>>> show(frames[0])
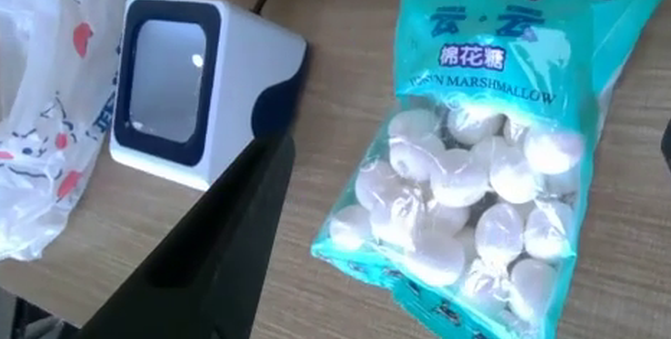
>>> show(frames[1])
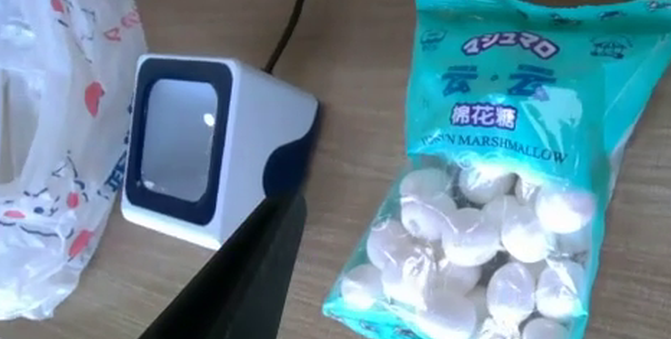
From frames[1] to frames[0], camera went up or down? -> down
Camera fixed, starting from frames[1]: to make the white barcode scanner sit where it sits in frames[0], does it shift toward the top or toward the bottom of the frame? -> toward the top
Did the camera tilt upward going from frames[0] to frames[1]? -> yes
